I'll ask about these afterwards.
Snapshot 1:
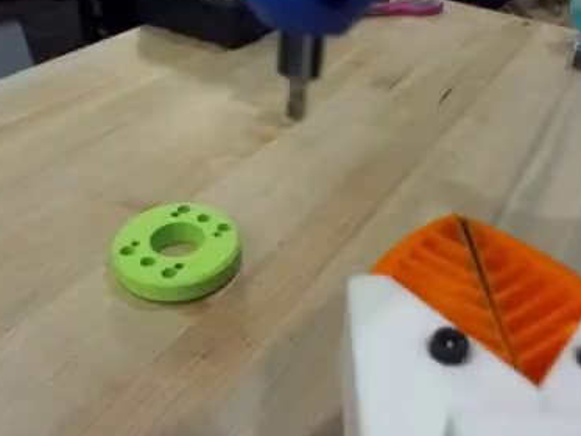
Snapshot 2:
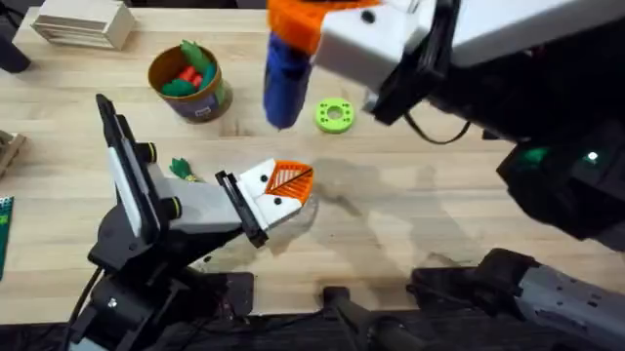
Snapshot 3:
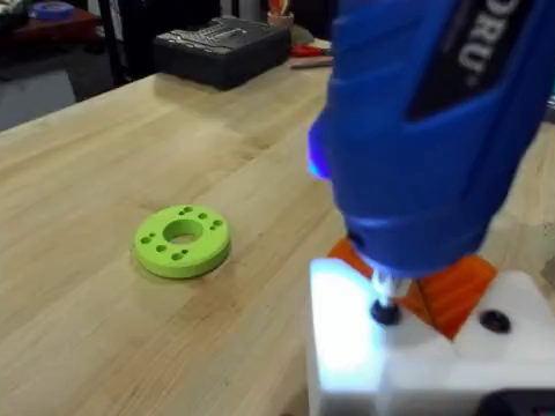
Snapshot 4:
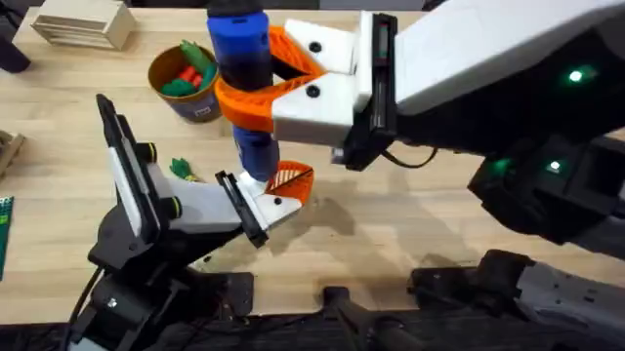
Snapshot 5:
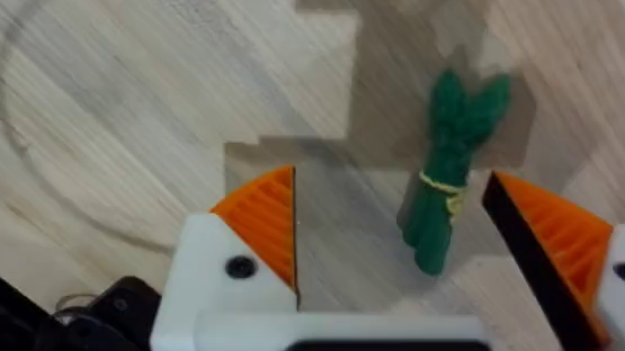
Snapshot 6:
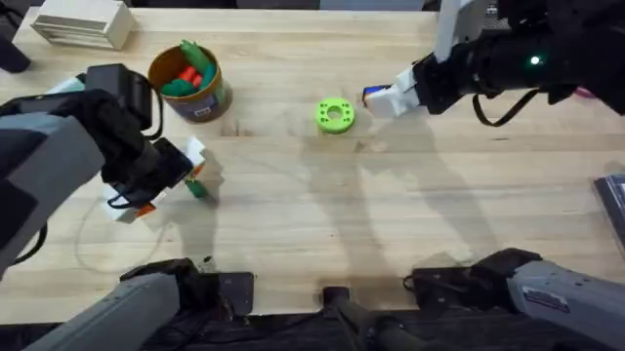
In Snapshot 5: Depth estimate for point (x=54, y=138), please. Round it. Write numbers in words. nine inches
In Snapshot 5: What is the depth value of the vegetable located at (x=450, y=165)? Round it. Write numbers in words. eight inches
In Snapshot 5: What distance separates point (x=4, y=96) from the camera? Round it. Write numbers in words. eight inches
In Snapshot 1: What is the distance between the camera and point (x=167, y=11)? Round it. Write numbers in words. thirty inches
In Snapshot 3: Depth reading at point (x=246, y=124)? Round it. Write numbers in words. twenty-five inches
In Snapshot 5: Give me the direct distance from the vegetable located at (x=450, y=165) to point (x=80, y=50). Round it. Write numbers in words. eight inches
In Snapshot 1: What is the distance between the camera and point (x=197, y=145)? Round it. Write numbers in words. twenty-two inches
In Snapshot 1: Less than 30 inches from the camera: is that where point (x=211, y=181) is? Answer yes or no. yes
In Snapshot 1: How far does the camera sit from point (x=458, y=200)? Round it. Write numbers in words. nineteen inches
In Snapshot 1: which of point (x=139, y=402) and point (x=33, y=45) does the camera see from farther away point (x=33, y=45)
